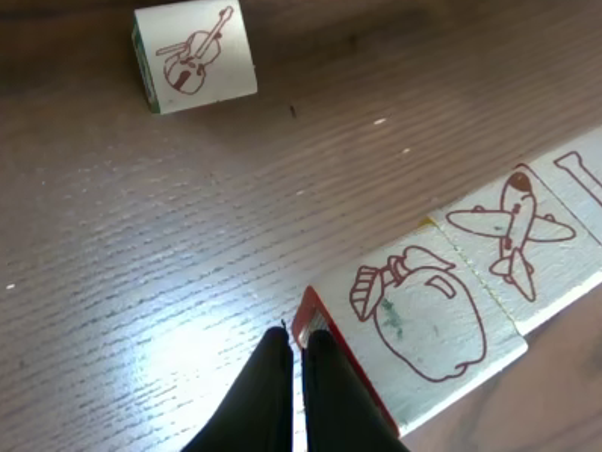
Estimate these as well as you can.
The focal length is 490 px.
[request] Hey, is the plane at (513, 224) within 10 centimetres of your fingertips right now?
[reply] Yes.
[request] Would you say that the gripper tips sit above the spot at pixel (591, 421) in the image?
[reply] Yes.
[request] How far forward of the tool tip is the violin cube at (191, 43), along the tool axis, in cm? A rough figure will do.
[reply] Approx. 7 centimetres.
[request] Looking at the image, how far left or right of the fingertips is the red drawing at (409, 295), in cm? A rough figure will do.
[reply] 2 centimetres right.
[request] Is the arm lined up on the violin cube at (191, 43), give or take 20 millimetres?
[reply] No.
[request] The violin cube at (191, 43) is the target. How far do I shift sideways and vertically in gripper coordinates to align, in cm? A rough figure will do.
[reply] 3 centimetres left and 5 centimetres up.
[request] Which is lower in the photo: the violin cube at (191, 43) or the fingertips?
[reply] The fingertips.
